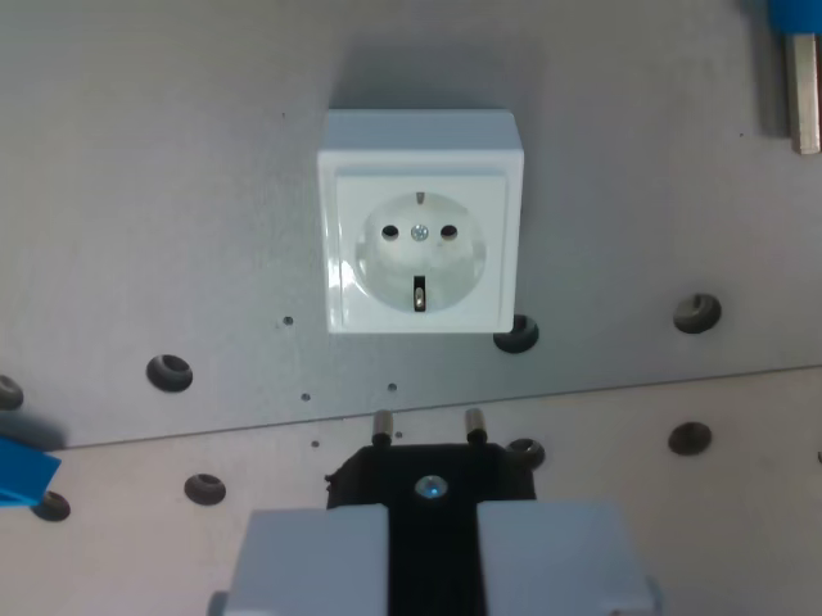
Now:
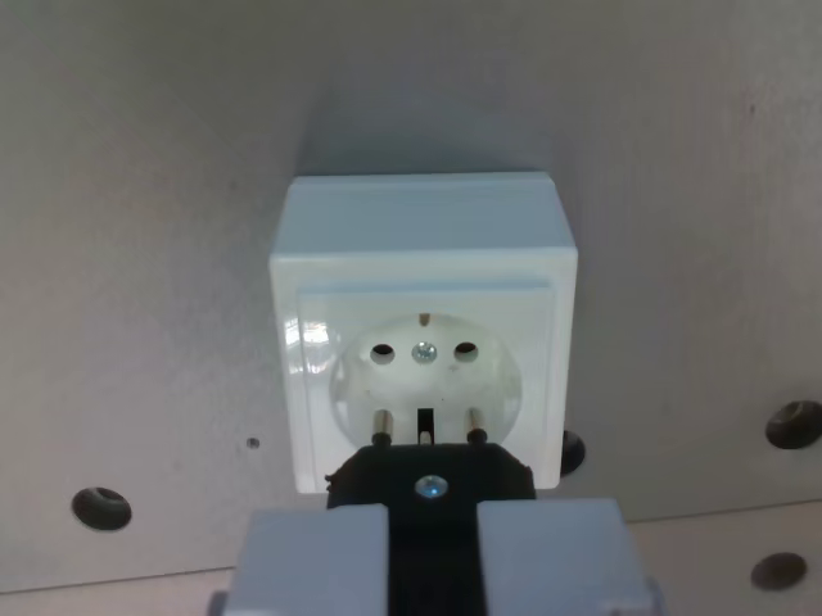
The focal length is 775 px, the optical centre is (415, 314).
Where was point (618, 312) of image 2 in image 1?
[562, 220]
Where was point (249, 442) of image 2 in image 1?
[285, 319]
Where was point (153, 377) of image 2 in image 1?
[216, 265]
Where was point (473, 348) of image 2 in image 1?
[454, 231]
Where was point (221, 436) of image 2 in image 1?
[264, 314]
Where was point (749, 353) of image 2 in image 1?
[659, 255]
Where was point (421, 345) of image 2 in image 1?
[418, 227]
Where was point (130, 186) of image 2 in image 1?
[209, 115]
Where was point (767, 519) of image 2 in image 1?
[678, 392]
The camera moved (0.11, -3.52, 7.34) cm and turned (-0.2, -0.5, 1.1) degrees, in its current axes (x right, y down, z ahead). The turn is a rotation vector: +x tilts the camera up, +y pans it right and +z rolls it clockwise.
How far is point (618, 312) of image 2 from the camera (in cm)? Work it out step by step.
Match in image 1: (562, 220)
Lens distortion: small
Corrected for the turn = (562, 220) rotated by (0.2, 0.5, -1.1) degrees = (567, 214)
Disparity in y = 214 - 312 = -98 px
Pixels from centre = 214 - 314 = -100 px
Depth = (focal length * move down - pixels from centre * move ahead) / disparity = (775 * (-3.52) - (-100) * 7.34) / (-98) = (-2728 - (-734)) / (-98) = -1994 / (-98) = 20.3 cm
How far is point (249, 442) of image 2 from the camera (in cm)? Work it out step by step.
Match in image 1: (285, 319)
Lens distortion: small
Corrected for the turn = (285, 319) rotated by (0.2, 0.5, -1.1) degrees = (292, 319)
Disparity in y = 319 - 442 = -123 px
Pixels from centre = 319 - 314 = 5 px
Depth = (focal length * move down - pixels from centre * move ahead) / disparity = (775 * (-3.52) - 5 * 7.34) / (-123) = (-2728 - 36.7) / (-123) = -2764.7 / (-123) = 22.5 cm
